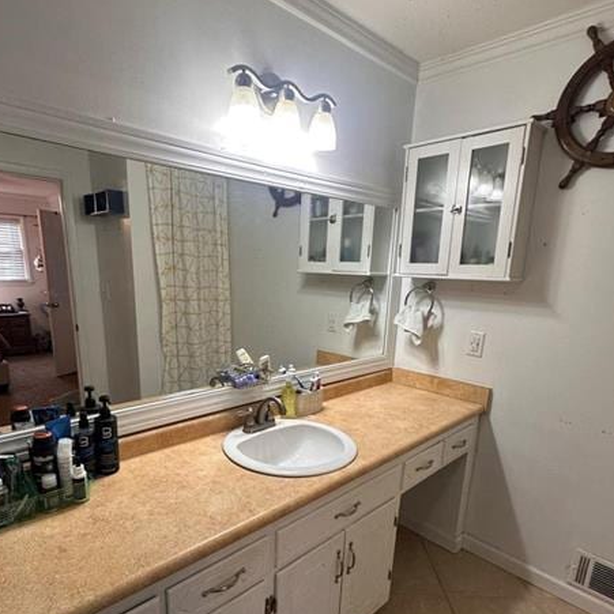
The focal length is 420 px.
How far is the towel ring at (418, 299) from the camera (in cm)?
209.6
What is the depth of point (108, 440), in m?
1.207
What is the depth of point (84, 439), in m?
1.187
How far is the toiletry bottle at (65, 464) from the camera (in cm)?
104.9
